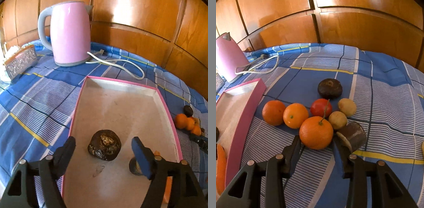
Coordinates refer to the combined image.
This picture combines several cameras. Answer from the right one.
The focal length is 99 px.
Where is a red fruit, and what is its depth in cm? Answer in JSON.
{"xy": [320, 107], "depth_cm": 13.6}
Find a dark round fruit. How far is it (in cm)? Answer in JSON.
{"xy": [330, 90], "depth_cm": 15.4}
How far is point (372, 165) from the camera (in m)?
0.066
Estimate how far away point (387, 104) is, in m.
0.138
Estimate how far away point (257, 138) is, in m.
0.139
